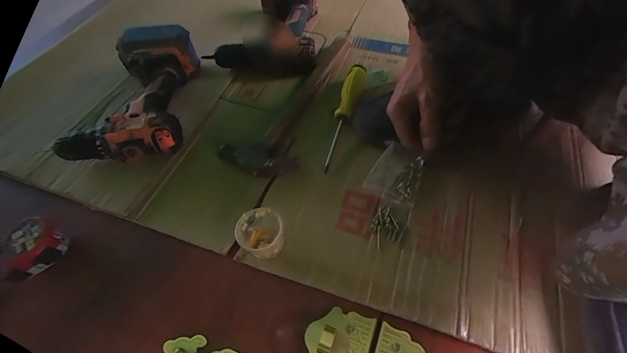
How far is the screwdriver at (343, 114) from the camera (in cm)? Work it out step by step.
Opposite edges: (366, 71), (323, 169)
Actual span parallel to the image plane ≈ 16.4 cm
Span in pixels = √((366 − 323)² + (169 − 71)²) = 107 px
Focal length ≈ 310 px
Depth = focal length × actual span ÷ span in pixels = 310 × 16.4 ÷ 107 = 47.5 cm
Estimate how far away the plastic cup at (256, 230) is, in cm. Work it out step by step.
Opposite edges: (260, 207), (260, 259)
Actual span parallel to the image plane ≈ 6.1 cm
Span in pixels = 259 − 207 = 52 px
Depth = focal length × actual span ÷ span in pixels = 310 × 6.1 ÷ 52 = 36.4 cm
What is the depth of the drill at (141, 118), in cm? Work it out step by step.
Opposite edges: (178, 24), (93, 159)
Actual span parallel to the image plane ≈ 24.7 cm
Span in pixels = √((178 − 93)² + (159 − 24)²) = 160 px
Depth = focal length × actual span ÷ span in pixels = 310 × 24.7 ÷ 160 = 47.9 cm
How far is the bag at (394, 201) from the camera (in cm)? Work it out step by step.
Opposite edges: (404, 148), (376, 247)
Actual span parallel to the image plane ≈ 13.4 cm
Span in pixels = √((404 − 376)² + (247 − 148)²) = 103 px
Depth = focal length × actual span ÷ span in pixels = 310 × 13.4 ÷ 103 = 40.3 cm
